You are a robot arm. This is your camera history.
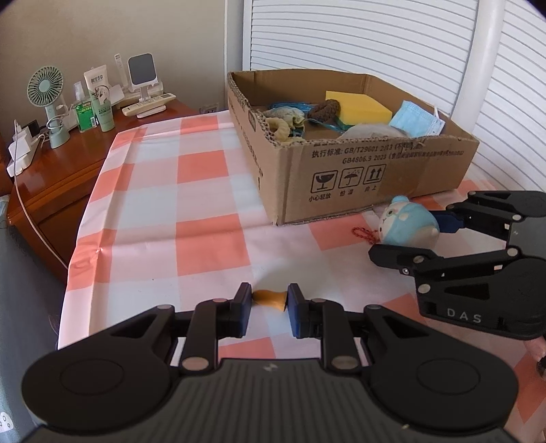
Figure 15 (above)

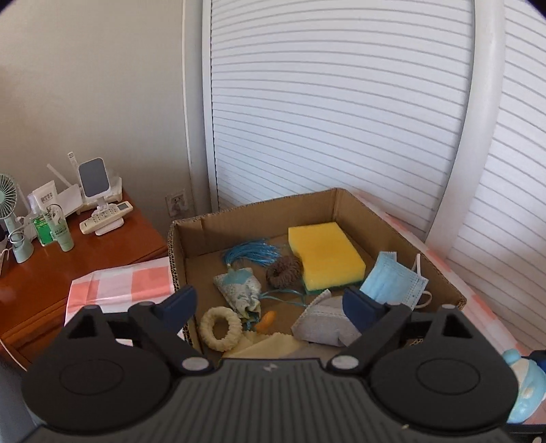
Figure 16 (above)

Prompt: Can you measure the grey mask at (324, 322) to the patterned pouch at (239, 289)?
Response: That's roughly 0.090 m.

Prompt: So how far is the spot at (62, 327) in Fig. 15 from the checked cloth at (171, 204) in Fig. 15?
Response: Straight line: 0.147 m.

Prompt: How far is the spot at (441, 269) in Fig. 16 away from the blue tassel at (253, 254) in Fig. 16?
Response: Just about 0.283 m.

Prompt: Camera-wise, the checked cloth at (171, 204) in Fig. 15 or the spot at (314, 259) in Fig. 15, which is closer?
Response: Going with the spot at (314, 259) in Fig. 15.

